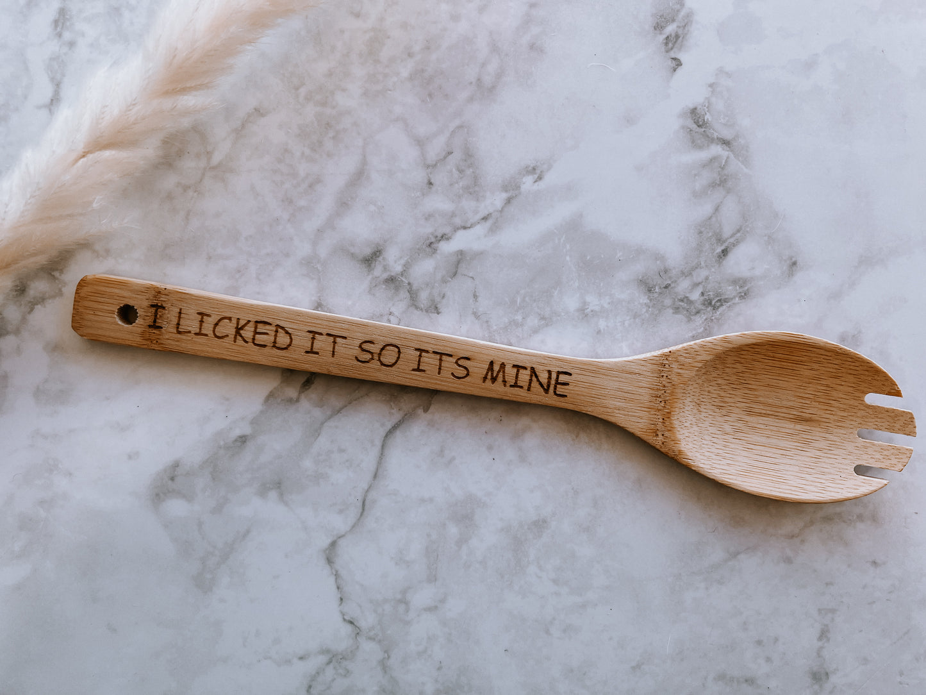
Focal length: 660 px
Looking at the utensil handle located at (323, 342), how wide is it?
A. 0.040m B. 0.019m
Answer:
B.
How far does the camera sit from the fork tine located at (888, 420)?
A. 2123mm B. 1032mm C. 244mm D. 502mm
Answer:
C.
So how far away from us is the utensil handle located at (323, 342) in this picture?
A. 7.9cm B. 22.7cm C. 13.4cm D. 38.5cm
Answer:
B.
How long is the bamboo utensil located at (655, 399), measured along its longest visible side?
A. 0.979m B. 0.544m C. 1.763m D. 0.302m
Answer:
D.
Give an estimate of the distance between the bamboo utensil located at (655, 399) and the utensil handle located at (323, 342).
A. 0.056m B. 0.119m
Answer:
B.
